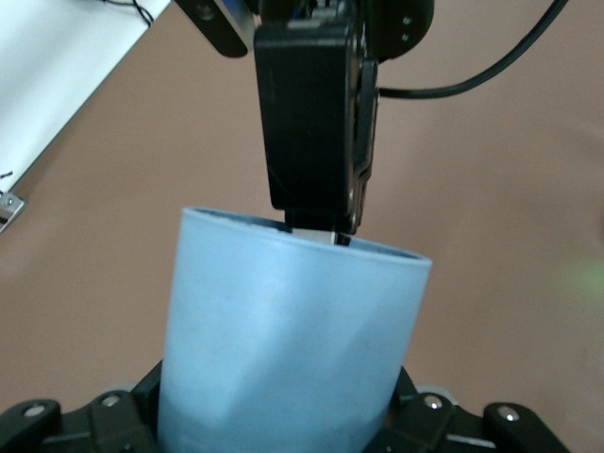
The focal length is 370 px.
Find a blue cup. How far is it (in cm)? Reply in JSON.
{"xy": [290, 327], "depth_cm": 8.8}
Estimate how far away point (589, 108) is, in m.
0.693
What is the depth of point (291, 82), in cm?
10.8
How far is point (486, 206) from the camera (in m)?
0.638
